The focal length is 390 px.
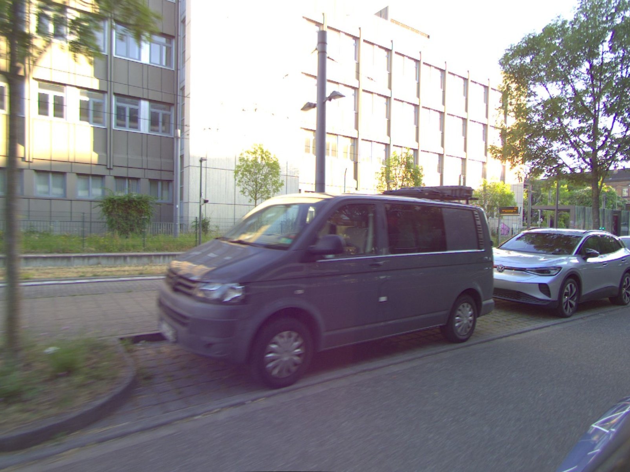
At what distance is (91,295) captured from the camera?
690 centimetres

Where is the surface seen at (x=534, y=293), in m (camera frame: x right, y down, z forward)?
(4.05, 1.03, 7.54)

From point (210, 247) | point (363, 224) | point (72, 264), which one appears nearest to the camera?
point (210, 247)

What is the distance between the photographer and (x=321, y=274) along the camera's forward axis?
3.97 m

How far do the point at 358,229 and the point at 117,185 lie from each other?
25.0m

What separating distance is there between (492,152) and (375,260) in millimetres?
9608

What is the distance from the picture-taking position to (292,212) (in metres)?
4.49

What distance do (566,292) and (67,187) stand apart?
84.9 ft

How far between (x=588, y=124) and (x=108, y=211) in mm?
22360

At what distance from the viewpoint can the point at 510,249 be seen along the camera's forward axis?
8.53m

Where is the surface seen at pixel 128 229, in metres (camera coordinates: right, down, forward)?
(-10.81, -0.34, 22.00)

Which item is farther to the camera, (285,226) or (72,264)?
(72,264)

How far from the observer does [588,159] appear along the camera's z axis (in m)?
11.3

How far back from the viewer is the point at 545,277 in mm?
7327

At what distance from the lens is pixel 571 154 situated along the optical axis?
36.1 ft

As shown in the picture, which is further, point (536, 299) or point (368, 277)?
point (536, 299)

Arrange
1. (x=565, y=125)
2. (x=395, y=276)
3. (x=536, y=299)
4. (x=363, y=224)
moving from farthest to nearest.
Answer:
1. (x=565, y=125)
2. (x=536, y=299)
3. (x=363, y=224)
4. (x=395, y=276)

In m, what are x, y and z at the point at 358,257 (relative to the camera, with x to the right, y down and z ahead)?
(0.46, 0.22, 4.29)

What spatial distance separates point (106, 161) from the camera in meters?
24.6

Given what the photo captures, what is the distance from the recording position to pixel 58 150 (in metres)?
23.0

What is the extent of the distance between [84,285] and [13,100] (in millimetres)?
5362

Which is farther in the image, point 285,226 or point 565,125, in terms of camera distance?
point 565,125

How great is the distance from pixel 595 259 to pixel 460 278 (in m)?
4.43
